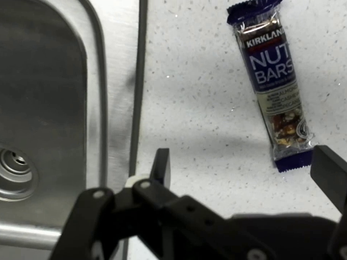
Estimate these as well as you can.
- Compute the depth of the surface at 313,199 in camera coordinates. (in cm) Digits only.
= 28.2
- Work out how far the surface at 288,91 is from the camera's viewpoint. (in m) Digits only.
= 0.210
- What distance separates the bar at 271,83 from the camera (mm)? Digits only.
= 209
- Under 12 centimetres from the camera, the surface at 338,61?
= No.
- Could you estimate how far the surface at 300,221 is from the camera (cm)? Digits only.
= 8.9
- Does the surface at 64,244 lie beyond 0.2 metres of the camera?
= No.
